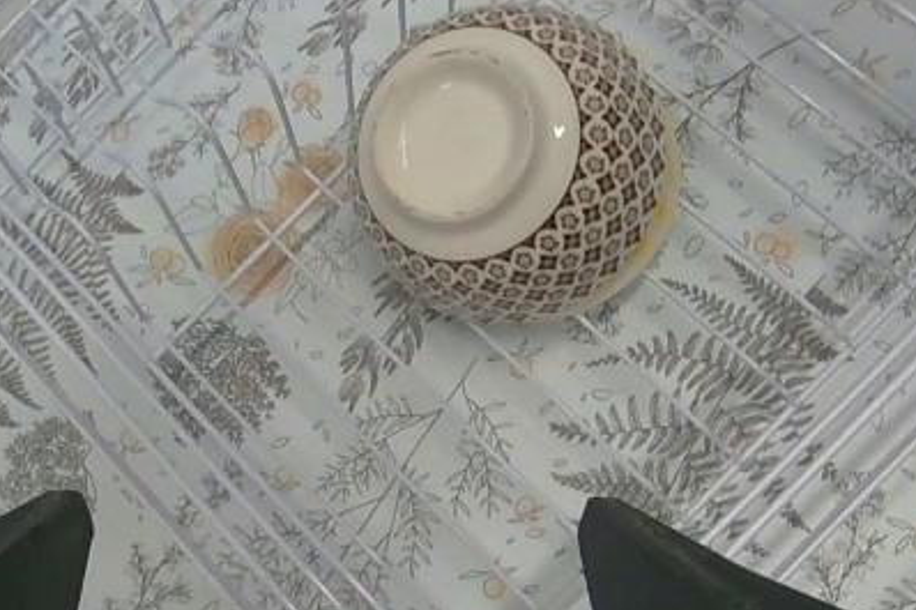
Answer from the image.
Looking at the picture, what's the actual width of the brown lattice-patterned bowl at (514, 166), in mm? No need to be exact.
Approximately 115mm.

Give me the depth of the brown lattice-patterned bowl at (514, 166). Answer in mm. No need to be exact.
277mm or so.

